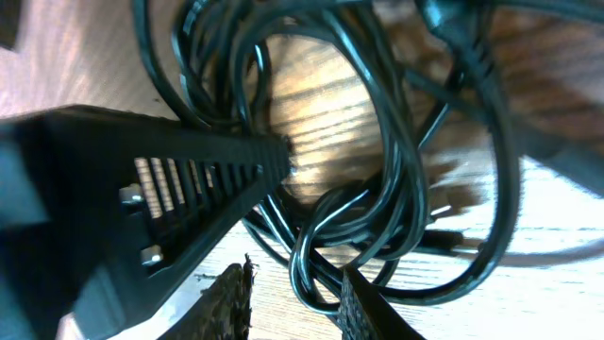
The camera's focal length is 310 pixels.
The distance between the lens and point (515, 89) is 8.6 cm.
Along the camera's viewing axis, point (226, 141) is 11.2 cm out.
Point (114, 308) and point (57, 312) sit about 1.7 cm from each other.
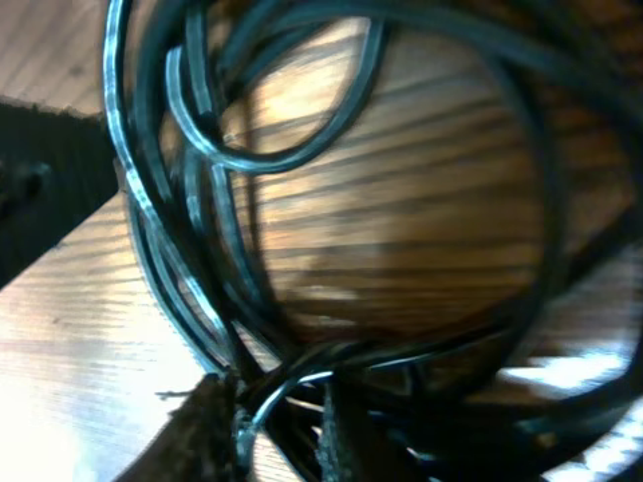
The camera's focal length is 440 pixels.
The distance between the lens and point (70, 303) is 17.0 cm.
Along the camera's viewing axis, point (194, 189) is 10.7 cm out.
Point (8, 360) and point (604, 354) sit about 27.6 cm from each other.
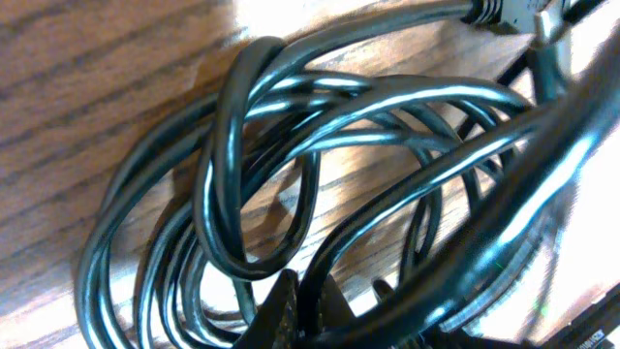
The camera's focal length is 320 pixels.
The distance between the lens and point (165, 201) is 7.4 cm.
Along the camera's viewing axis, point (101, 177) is 6.6 cm out.
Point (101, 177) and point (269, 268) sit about 4.5 cm from each other.
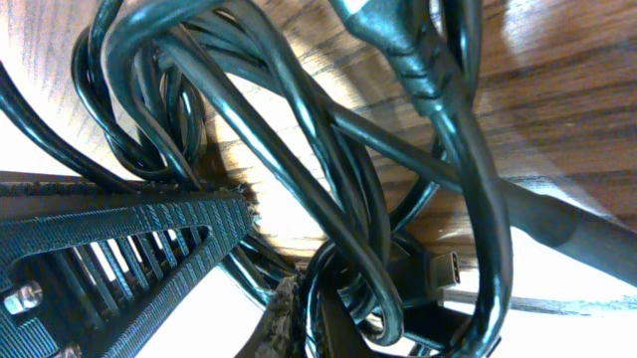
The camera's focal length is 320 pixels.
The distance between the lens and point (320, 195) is 6.5 cm.
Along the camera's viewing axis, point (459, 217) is 8.2 cm out.
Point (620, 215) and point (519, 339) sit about 5.0 cm from each other.
